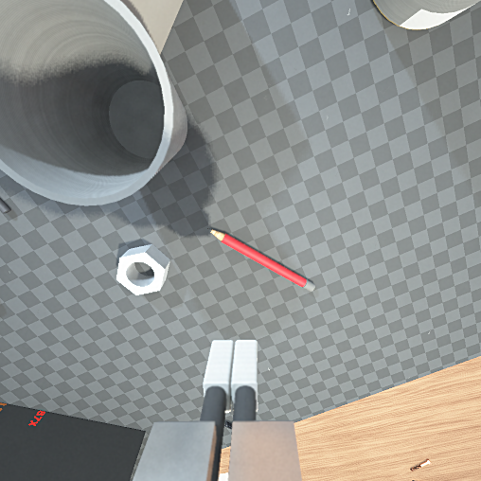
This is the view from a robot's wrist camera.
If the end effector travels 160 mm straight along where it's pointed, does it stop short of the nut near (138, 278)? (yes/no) no
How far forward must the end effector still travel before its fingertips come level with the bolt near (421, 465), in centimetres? 11.4 cm
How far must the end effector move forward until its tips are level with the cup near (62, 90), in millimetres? 53 mm
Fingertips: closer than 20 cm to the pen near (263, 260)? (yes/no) yes
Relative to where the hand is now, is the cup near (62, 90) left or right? left
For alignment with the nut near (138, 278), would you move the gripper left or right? left
